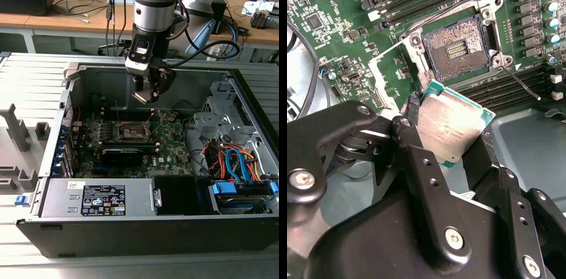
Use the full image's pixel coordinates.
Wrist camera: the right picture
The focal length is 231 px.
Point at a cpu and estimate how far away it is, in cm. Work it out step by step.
Position in the image: (453, 119)
Opposite edges: (419, 111), (473, 141)
Span in the image = √((473 − 419)² + (141 − 111)²) = 62 px
Real span ≈ 4.0 cm
Distance = focal length × real span / span in the image = 231 × 4.0 / 62 = 14.9 cm
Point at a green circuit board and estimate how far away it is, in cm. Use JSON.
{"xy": [344, 52], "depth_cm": 23.5}
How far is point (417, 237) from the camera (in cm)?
6.6
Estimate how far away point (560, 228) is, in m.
0.09
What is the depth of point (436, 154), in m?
0.15
